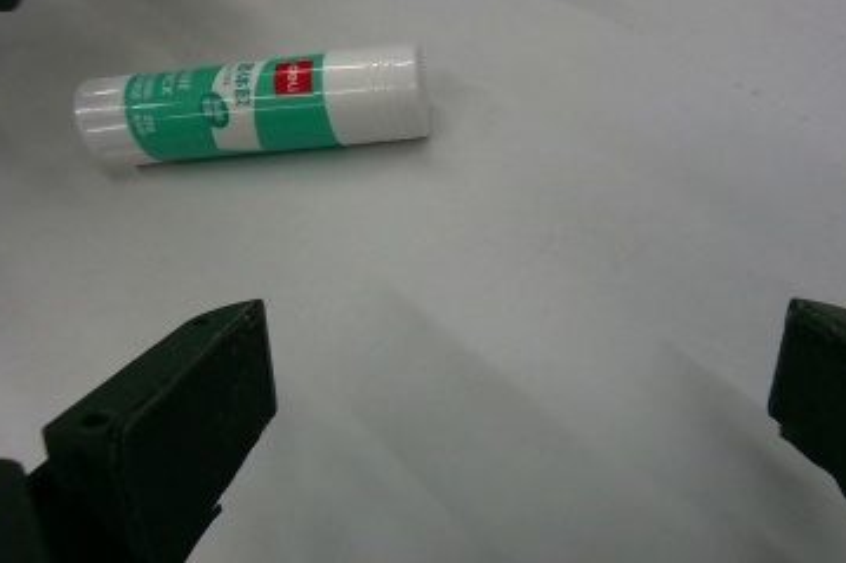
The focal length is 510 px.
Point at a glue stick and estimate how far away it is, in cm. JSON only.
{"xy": [333, 97], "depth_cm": 13.7}
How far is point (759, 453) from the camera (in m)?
0.105
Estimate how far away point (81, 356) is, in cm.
13.0
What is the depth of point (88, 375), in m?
0.127
